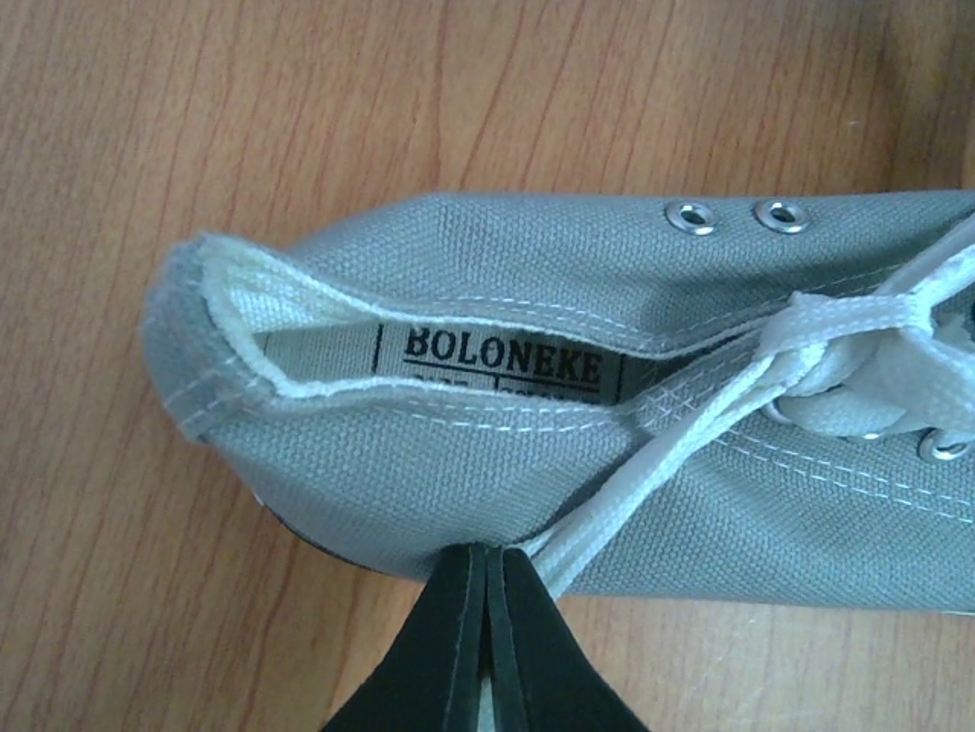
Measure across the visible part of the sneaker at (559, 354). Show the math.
Actual size ≈ 6.5 cm
Edge pixels: (559, 197), (559, 593)
Size in the image = 593 − 197 = 396 px
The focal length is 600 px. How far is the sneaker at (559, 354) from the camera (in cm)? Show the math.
Depth = focal length × actual size ÷ size in the image = 600 × 6.5 ÷ 396 = 9.8 cm
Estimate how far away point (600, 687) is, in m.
0.057
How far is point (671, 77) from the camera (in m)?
0.147
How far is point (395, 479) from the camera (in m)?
0.086
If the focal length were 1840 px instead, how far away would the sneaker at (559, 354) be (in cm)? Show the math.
Depth = focal length × actual size ÷ size in the image = 1840 × 6.5 ÷ 396 = 30.2 cm
